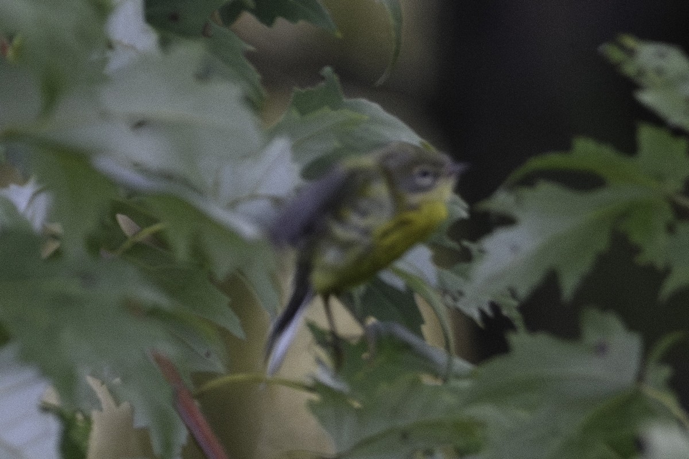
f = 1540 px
> How wide is the bird seen at [356, 226], so I know how far to open the claw?
[a] 8.1 centimetres
[b] 4.4 centimetres
b
> Give the depth of the bird seen at [356, 226] relative to the camera.
[a] 94.0 centimetres
[b] 149.3 centimetres
[c] 59.1 centimetres
[d] 37.2 centimetres
c
> Tell me the distance between the camera and the green leaf seen at [558, 238].
[a] 56.2 centimetres
[b] 80.4 centimetres
a
> How far apart are the green leaf seen at [558, 238] and the bird seen at [356, 226] in real space, point to point?
[a] 7.9 centimetres
[b] 14.9 centimetres
a
